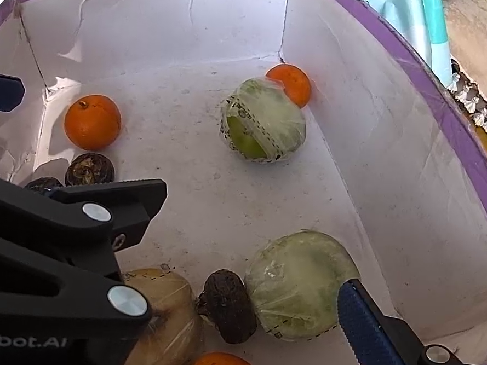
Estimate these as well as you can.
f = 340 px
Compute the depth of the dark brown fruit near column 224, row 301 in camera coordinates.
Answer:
The dark brown fruit near column 224, row 301 sits about 162 mm away.
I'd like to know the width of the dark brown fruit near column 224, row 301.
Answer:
I'd estimate 23 mm.
